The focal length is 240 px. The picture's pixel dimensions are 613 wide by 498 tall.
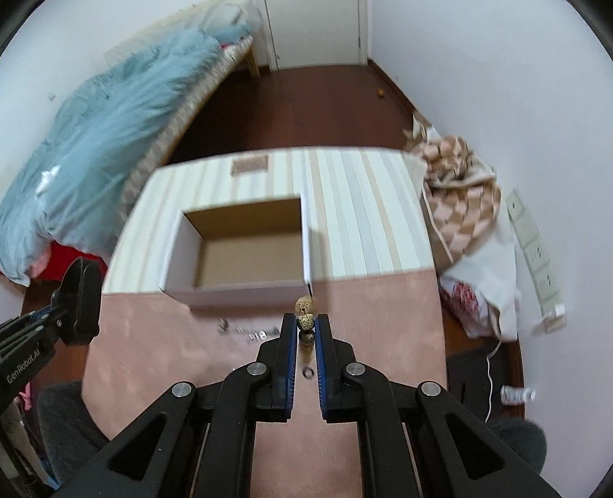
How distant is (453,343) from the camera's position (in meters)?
0.62

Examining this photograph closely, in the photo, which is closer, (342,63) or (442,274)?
(442,274)

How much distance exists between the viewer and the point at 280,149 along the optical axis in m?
1.18

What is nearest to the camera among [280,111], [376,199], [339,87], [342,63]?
[376,199]

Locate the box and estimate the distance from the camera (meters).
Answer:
(243,246), 0.356 meters

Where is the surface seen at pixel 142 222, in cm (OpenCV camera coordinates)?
(-33.3, -5.7, 41.4)

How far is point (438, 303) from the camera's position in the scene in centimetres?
28.9

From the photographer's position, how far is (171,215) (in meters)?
0.41

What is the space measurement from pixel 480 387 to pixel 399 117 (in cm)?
144.6

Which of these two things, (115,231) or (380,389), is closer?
(380,389)

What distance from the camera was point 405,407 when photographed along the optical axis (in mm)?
57

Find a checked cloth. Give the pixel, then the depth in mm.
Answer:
(465, 187), 639 mm

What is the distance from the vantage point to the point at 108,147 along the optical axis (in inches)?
15.72

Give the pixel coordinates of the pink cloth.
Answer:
(243, 333)

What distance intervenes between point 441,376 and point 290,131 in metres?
1.32

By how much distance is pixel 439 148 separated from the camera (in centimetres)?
66.0

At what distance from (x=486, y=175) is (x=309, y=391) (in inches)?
29.33

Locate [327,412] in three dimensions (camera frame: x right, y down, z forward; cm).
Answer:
(0.6, 4.8, 6.0)

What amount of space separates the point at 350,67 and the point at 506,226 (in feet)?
6.59

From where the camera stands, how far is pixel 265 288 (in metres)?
0.26
